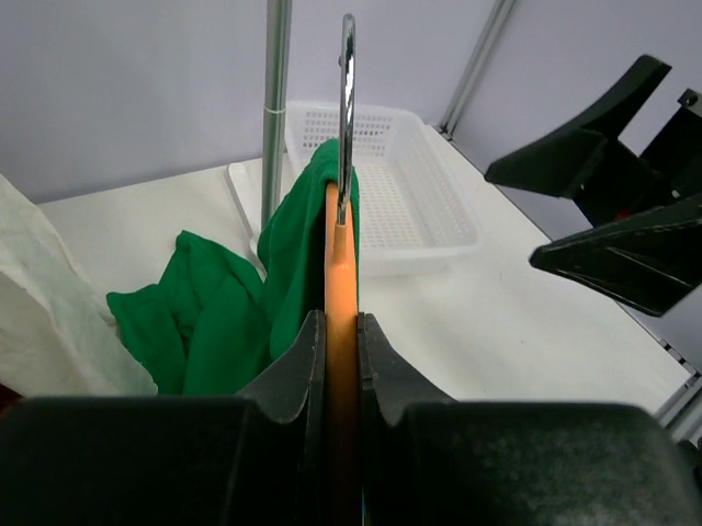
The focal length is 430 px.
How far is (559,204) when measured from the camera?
86.5cm

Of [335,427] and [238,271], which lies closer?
[335,427]

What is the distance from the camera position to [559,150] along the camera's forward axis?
28.9cm

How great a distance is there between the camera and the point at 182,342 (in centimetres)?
50.8

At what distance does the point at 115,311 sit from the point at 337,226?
44.3 centimetres

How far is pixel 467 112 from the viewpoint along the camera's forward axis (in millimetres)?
996

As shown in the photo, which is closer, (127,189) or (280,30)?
(280,30)

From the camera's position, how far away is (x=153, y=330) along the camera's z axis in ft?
1.64

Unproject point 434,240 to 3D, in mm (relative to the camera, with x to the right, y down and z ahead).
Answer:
(139, -45, 722)

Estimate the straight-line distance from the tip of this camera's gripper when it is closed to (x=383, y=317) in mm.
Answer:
479

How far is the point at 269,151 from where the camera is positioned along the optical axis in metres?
0.48

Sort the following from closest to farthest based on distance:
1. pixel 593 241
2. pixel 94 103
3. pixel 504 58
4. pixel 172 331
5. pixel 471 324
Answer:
pixel 593 241
pixel 172 331
pixel 94 103
pixel 471 324
pixel 504 58

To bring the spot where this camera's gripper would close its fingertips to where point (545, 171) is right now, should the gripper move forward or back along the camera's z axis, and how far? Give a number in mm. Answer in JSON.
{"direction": "forward", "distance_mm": 151}

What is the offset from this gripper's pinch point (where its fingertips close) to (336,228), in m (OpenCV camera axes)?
(-0.004, -0.033, 0.004)

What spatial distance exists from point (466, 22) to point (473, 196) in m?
0.34

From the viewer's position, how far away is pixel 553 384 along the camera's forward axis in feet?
2.04

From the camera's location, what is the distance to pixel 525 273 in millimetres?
755

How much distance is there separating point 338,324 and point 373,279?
0.53m

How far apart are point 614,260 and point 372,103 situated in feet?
2.31

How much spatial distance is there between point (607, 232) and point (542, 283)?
0.57 meters

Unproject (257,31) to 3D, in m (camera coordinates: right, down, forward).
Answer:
(-0.136, -0.335, 0.602)

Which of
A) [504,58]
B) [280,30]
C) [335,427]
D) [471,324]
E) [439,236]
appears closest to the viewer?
[335,427]

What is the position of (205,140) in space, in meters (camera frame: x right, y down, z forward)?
(-0.239, -0.206, 0.693)

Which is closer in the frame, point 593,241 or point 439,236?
point 593,241

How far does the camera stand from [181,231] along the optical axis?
60.3 centimetres

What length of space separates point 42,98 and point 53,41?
0.239ft

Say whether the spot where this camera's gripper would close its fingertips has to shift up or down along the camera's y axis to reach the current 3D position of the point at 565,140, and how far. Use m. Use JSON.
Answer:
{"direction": "up", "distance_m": 0.104}
